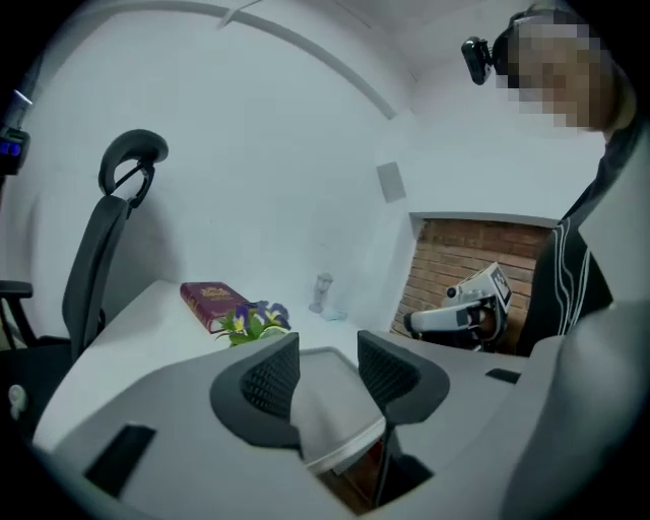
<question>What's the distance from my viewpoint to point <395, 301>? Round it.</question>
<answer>Point <395, 301> lies at roughly 34 inches from the camera.</answer>
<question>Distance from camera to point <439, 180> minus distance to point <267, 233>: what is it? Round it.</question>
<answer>The additional distance from the camera to point <439, 180>, beyond point <267, 233>, is 4 inches.</answer>
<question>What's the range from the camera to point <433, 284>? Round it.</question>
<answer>Relative to the camera, point <433, 284> sits at a depth of 29 inches.</answer>
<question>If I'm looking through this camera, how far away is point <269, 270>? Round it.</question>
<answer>The photo places point <269, 270> at a depth of 24 inches.</answer>
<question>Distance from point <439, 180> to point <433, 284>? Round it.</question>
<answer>The Euclidean distance from point <433, 284> to point <439, 180> measures 23 inches.</answer>
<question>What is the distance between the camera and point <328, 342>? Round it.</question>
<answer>From where the picture was taken, point <328, 342> is about 17 inches away.</answer>
